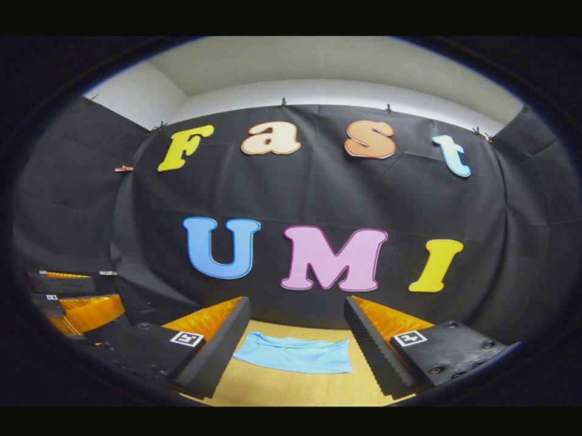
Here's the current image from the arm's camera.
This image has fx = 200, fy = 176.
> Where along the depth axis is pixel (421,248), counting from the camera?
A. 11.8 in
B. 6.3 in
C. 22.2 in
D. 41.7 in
C. 22.2 in
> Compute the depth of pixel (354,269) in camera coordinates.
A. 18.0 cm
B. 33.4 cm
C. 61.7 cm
C. 61.7 cm
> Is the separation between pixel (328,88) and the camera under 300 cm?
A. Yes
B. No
A. Yes
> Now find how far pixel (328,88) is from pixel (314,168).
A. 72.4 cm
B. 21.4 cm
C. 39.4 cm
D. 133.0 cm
D. 133.0 cm
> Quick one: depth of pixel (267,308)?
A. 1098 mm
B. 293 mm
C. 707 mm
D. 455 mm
C. 707 mm
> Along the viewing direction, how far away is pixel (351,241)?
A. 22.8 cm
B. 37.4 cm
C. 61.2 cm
C. 61.2 cm
